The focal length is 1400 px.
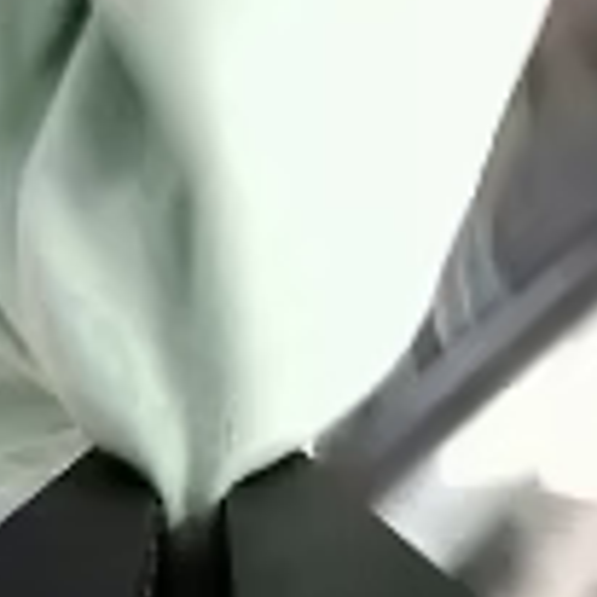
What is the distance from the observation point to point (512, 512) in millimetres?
696

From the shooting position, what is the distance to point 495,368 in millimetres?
693

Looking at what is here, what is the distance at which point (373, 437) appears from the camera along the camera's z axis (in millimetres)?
637

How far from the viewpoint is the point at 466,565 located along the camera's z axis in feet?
2.188

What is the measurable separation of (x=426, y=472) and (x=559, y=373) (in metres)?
0.115

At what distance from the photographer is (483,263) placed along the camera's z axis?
2.238 feet

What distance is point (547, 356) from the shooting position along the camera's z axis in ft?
2.356

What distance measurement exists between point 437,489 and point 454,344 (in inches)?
2.72

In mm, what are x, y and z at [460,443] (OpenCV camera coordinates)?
(75, 68, 664)

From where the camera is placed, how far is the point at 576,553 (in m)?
0.722

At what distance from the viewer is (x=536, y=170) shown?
2.344 feet

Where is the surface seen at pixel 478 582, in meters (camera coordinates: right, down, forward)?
(0.085, 0.134, 0.676)

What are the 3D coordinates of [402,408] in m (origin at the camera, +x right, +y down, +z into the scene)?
(0.047, 0.050, 0.647)

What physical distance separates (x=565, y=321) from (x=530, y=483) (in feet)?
0.288

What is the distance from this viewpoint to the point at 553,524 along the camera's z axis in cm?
72.4
